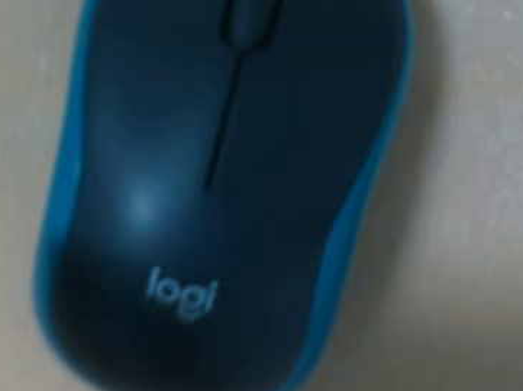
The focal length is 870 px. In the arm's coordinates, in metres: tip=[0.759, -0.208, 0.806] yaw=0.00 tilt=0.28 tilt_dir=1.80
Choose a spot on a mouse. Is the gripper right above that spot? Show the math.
Mouse: pixel (223, 155)
Where the gripper would land: (228, 271)
Offset right in the image ~ -0.001 m
Offset up in the image ~ 0.019 m
Image right, in the arm's axes = (cos(yaw), sin(yaw)) = (cos(0.00), sin(0.00)) = (1.000, 0.000)
Image up, in the arm's axes = (-sin(yaw), cos(yaw)) = (0.000, 1.000)
Move = offset right * image right + offset up * image up = -0.001 * (1.000, 0.000) + 0.019 * (0.000, 1.000) = (-0.001, 0.019) m
Target = tip + move = (0.759, -0.208) + (-0.001, 0.019) = (0.758, -0.189) m
Distance to move = sqrt((-0.001)**2 + 0.019**2) = 0.019 m
Lined up (within 0.02 m)? 0.019 < 0.02, so yes
